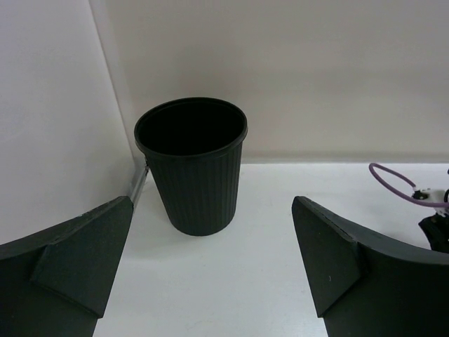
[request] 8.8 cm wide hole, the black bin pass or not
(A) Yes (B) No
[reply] B
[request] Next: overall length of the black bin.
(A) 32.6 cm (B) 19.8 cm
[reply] A
